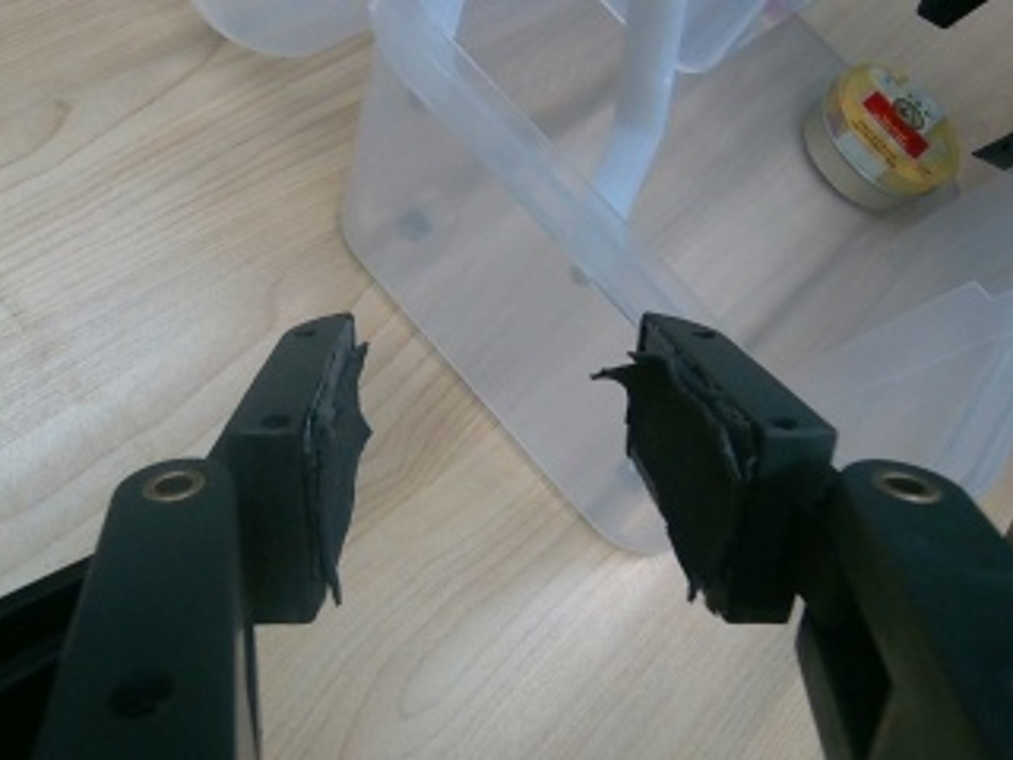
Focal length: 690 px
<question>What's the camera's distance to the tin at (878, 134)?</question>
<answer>31.3 centimeters.</answer>
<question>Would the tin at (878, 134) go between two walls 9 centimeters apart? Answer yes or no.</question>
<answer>Yes.</answer>
